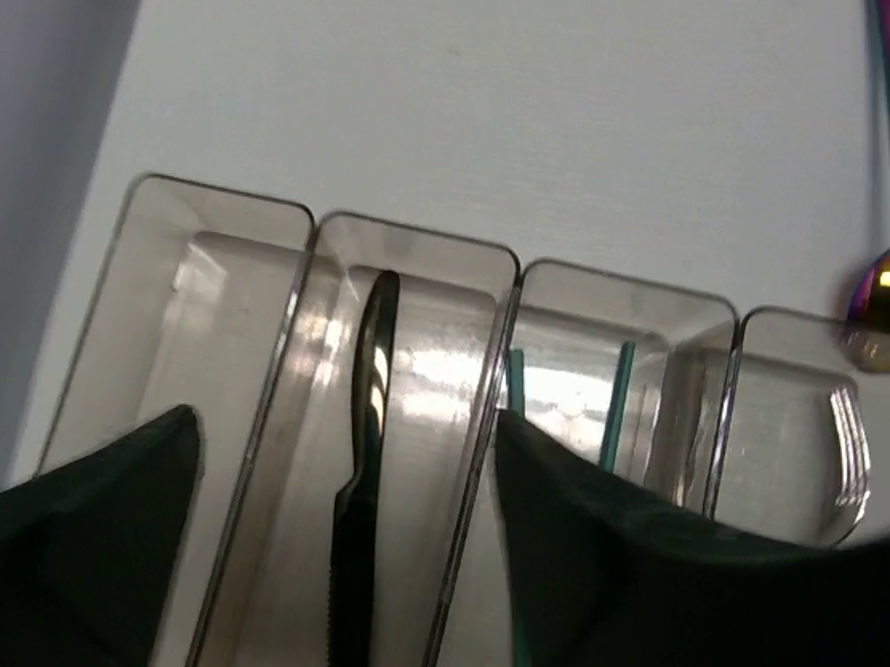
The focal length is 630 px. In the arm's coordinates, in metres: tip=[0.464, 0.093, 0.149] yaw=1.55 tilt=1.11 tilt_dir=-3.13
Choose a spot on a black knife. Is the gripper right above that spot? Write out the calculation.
Black knife: at (362, 490)
Going straight down, the gripper lands at: (377, 455)
Error right in the picture: about -0.007 m
Error up in the picture: about -0.015 m
Picture right, in the arm's axes = (cos(yaw), sin(yaw)) = (cos(1.55), sin(1.55)) = (0.021, 1.000)
Picture up, in the arm's axes = (-sin(yaw), cos(yaw)) = (-1.000, 0.021)
Move = error right * picture right + error up * picture up = -0.007 * (0.021, 1.000) + (-0.015) * (-1.000, 0.021) = (0.015, -0.007) m
Goal = tip + move = (0.464, 0.093) + (0.015, -0.007) = (0.479, 0.086) m
Distance to move = sqrt(0.015^2 + (-0.007)^2) = 0.017 m
Lined up (within 0.02 m)? 0.017 < 0.02, so yes
